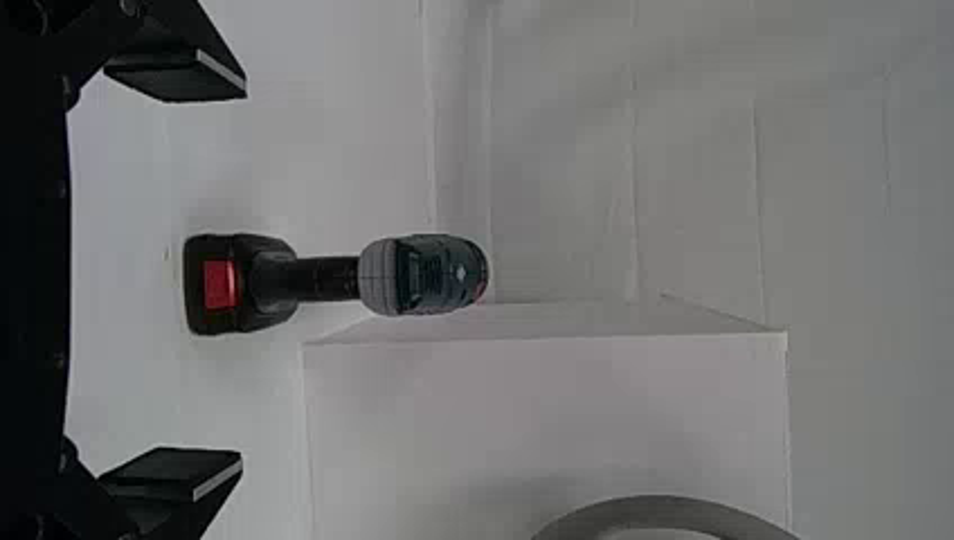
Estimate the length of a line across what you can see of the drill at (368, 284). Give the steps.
True size ≈ 18.6 cm
Edge pixels: (185, 284), (487, 284)
Size in pixels = 487 - 185 = 302 px
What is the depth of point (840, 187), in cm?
90.7
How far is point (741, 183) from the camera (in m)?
0.930
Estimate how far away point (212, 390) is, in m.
0.313
